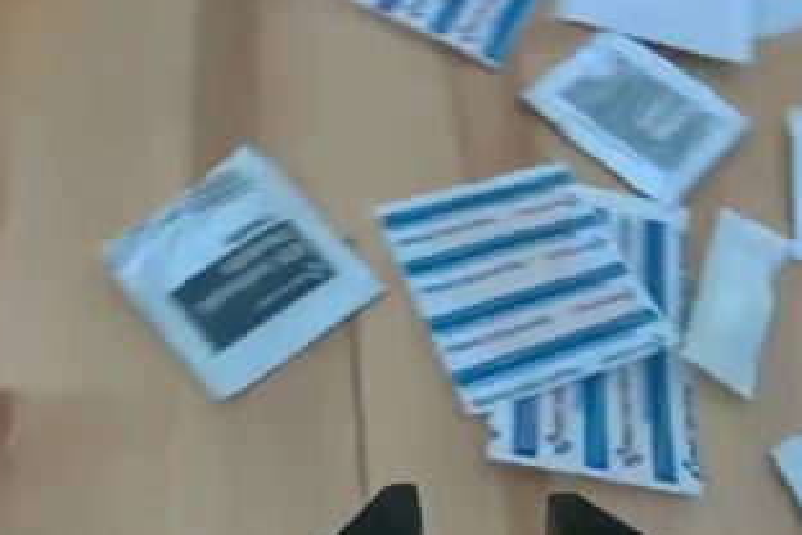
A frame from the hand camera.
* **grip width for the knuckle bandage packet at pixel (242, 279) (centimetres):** 5.1
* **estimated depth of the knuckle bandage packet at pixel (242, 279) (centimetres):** 20.4
